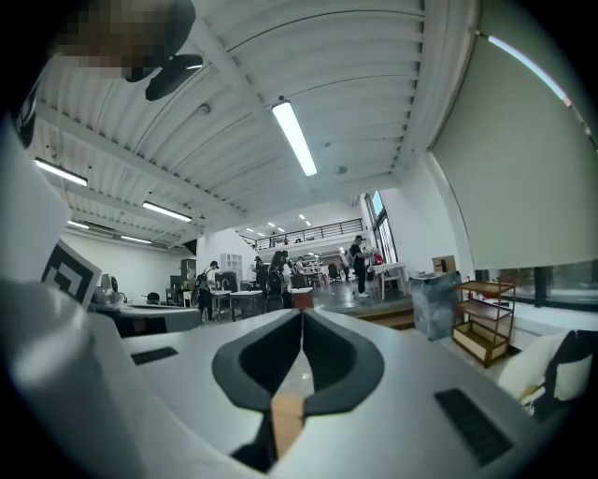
Q: Is it pixel [276, 180] or pixel [355, 153] that's closer to the camera?
[A] pixel [276, 180]
[B] pixel [355, 153]
A: B
Q: Can you tell me which is farther away, pixel [334, 145] or pixel [287, 120]?
[A] pixel [334, 145]
[B] pixel [287, 120]
A: A
Q: Nearer to camera: pixel [259, 142], or pixel [316, 183]?
[A] pixel [259, 142]
[B] pixel [316, 183]
A: A
Q: If I drew a straight line from pixel [355, 153] to pixel [316, 183], how long would it be?
[A] 1.00 m
[B] 0.69 m
A: A
Q: What's the distance to pixel [216, 148] from the camera position?
[A] 0.40 m
[B] 0.20 m
[C] 0.79 m
[D] 1.58 m
A: D
Q: Next, the distance between pixel [216, 148] and pixel [334, 145].
[A] 0.69 m
[B] 1.08 m
[C] 1.70 m
A: C
